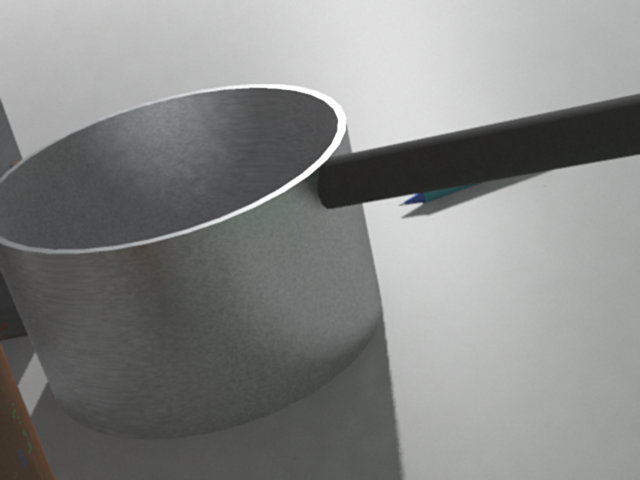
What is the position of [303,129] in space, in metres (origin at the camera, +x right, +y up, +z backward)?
(-0.008, 0.055, -0.603)

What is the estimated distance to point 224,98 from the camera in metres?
0.620

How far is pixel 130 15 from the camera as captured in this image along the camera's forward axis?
1.171 meters

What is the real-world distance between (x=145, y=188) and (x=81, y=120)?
30.7 centimetres

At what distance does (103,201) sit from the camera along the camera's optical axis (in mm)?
629

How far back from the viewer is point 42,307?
51.1 centimetres

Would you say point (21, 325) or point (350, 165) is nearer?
point (350, 165)

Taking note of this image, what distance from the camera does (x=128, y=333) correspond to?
0.496 meters

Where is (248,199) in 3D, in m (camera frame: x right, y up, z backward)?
(-0.038, 0.022, -0.645)

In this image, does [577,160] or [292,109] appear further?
[292,109]

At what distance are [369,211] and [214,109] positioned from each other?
0.358ft

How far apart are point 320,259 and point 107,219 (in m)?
0.164

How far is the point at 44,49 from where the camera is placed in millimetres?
1131

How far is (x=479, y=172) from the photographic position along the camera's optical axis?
1.527 feet

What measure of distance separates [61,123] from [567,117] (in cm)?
56.7

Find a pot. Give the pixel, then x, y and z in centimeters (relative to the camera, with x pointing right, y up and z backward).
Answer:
(246, 272), at (-3.0, -1.3, -49.1)

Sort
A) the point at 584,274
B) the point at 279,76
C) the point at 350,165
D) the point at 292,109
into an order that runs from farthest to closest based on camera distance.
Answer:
the point at 279,76, the point at 292,109, the point at 584,274, the point at 350,165

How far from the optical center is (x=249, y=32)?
103.2 cm
